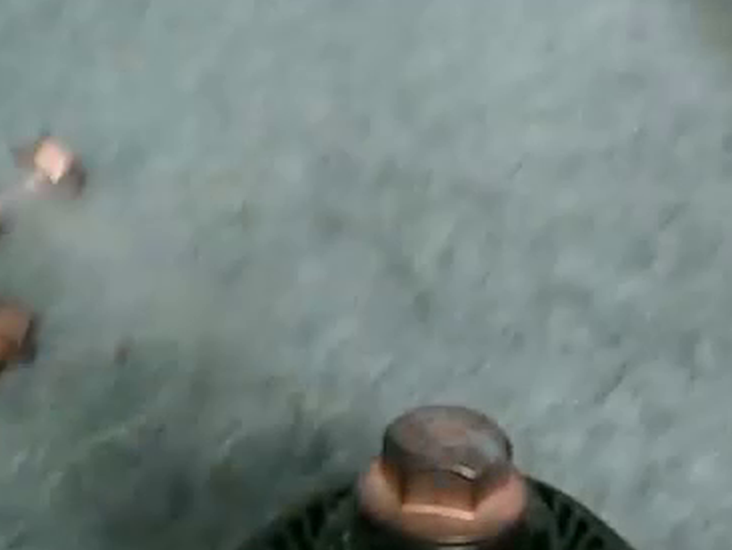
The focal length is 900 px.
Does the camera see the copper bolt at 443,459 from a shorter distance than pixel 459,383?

Yes

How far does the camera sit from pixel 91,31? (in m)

0.302 m

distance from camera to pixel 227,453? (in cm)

19.6 cm

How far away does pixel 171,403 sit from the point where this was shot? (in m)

0.207 m

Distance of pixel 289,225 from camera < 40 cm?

Yes

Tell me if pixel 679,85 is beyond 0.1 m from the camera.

Yes

